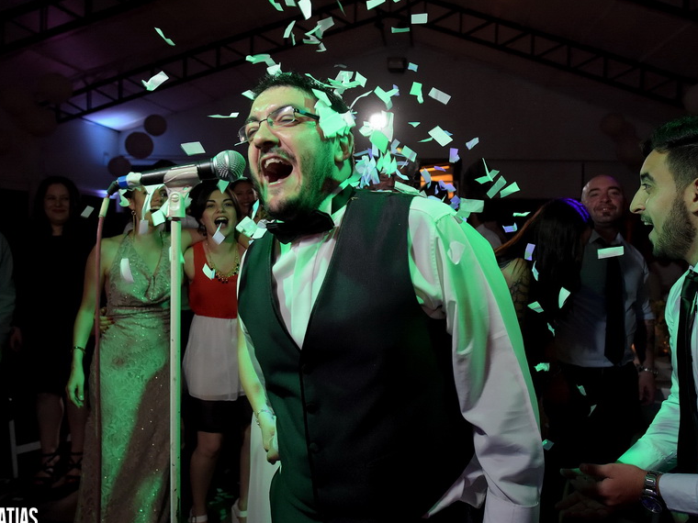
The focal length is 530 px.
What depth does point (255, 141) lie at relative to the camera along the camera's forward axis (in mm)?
1394

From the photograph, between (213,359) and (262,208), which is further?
(213,359)

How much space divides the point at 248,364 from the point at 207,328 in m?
1.24

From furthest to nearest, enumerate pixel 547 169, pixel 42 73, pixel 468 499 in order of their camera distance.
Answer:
pixel 547 169, pixel 42 73, pixel 468 499

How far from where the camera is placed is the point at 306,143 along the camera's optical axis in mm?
1371

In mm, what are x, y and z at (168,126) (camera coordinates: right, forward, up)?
(-3517, 10699, 2656)

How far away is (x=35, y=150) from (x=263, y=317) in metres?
9.23

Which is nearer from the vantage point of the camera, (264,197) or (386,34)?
(264,197)

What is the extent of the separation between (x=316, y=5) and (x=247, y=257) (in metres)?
7.77

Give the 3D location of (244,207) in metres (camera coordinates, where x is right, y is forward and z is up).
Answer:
(-0.85, 4.43, 0.44)

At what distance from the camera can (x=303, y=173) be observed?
1371 millimetres

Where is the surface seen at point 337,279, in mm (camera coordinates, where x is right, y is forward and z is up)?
(-26, 1263, -42)

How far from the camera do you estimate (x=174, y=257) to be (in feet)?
4.67

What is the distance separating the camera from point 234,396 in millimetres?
2963

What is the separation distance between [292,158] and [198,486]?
2230mm

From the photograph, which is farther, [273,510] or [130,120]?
[130,120]

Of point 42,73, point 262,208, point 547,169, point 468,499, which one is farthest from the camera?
point 547,169

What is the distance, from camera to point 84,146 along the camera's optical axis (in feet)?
33.4

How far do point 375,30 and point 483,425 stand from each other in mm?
9382

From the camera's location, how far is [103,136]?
10.8 m

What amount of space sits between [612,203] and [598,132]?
743 cm

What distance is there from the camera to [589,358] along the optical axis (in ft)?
9.25

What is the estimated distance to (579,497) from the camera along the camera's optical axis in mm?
1442
